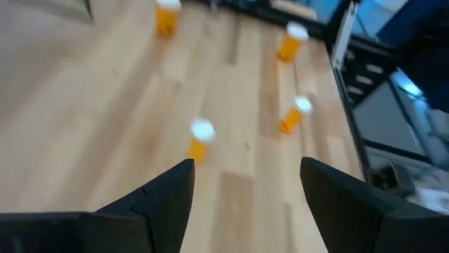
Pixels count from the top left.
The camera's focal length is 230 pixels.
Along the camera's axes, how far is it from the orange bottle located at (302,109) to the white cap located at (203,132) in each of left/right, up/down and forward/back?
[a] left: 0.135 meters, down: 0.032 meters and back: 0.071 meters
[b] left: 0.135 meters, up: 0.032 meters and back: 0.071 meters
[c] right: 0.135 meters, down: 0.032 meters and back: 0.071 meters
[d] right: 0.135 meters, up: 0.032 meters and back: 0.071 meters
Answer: [a]
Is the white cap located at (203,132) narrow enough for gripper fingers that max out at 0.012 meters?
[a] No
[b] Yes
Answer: [a]
